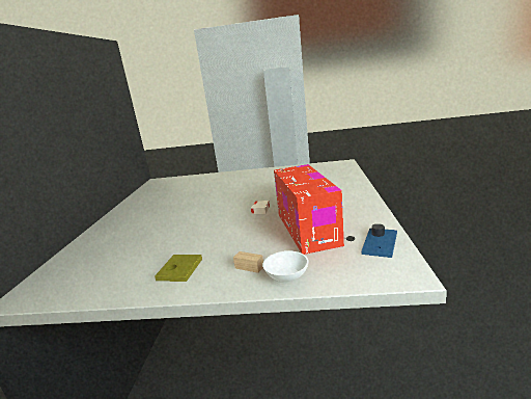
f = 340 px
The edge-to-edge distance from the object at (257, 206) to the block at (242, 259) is 10.4 inches.
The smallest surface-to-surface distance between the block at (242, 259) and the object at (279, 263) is 0.6 inches.
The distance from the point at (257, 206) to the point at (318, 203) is 12.4 inches.
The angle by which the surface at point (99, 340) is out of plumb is 0°.
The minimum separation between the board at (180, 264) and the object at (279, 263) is 6.4 inches.
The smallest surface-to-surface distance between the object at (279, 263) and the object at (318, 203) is 1.5 inches.
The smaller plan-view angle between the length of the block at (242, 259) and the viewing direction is 60°.
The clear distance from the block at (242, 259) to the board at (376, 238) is 8.2 inches.
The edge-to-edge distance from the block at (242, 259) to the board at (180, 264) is 3.6 inches.
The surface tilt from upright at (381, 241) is 89°.
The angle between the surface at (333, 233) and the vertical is 0°.
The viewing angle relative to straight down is 69°.
